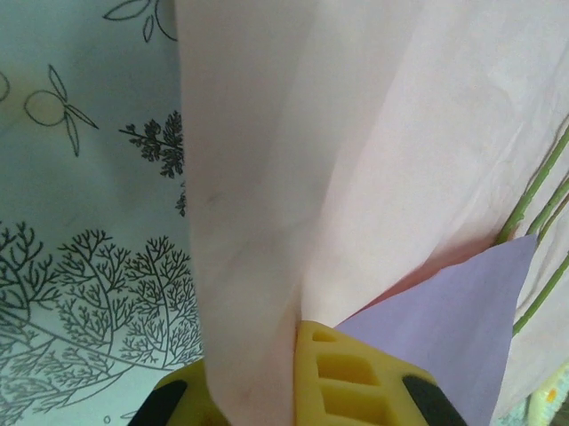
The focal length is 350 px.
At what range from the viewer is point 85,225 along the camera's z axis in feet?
0.259

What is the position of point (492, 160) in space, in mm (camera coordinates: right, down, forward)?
(113, -30, 190)

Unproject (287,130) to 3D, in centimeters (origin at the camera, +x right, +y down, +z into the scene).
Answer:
(0.0, -2.4, 10.2)

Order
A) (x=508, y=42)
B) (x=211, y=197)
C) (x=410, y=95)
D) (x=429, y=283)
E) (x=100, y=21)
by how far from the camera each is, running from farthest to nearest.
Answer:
(x=429, y=283) → (x=508, y=42) → (x=410, y=95) → (x=211, y=197) → (x=100, y=21)

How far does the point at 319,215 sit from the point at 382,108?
0.150 feet

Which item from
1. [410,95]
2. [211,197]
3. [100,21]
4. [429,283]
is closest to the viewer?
[100,21]

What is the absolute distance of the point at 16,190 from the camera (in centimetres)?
6.9

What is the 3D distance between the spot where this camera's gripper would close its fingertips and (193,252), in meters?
0.037

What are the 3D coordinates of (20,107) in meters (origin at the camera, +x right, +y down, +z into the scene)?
(-0.051, -0.020, 0.066)

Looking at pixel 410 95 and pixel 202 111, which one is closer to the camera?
pixel 202 111

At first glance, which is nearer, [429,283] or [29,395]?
[29,395]

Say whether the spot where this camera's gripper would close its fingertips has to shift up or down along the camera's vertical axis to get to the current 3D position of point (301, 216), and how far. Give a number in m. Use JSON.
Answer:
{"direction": "up", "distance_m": 0.033}

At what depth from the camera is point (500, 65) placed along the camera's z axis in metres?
0.165

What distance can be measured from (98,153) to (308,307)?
92 millimetres

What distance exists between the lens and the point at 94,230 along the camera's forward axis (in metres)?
0.080

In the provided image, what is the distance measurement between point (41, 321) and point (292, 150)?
7.8 centimetres

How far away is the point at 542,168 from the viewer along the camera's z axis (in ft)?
0.764

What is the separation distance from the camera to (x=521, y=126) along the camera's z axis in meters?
0.196

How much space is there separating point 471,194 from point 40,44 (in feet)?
0.639

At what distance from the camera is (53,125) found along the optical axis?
70 mm

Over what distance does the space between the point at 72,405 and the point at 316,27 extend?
12.2 centimetres

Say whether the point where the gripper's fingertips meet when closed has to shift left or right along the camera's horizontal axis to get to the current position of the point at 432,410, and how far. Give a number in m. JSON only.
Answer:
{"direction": "right", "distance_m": 0.021}

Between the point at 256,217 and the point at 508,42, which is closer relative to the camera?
the point at 256,217

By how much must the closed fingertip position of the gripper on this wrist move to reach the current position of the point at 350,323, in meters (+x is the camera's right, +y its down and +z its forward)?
(0.027, 0.016, 0.066)

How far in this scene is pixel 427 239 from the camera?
0.584 feet

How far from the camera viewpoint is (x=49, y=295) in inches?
3.12

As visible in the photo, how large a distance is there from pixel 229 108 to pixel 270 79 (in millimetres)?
14
